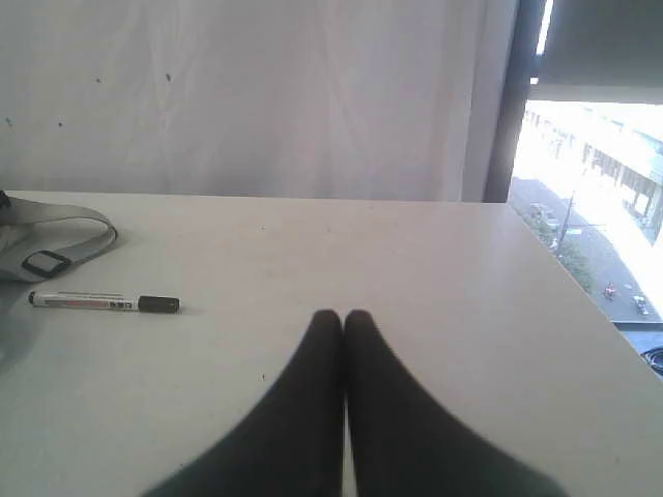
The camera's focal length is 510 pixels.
Operator: Find the depth of the spot at <480, 31>. Report lengths in mm.
Robot: 736 mm.
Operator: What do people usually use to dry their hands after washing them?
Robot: A towel
Operator: From where this photo was taken, how far away is the spot at <120, 475>? Report lengths in mm.
Robot: 324 mm.
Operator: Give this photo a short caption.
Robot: Marker on a table by a window
Operator: Let me know the depth of the white marker located at <102, 302>. Report lengths in mm.
Robot: 497 mm.
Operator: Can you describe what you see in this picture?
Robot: A white marker with a black cap and a grey strap lie on a pale tabletop, with dark gripper fingers in front and a window overlooking a street on the right.
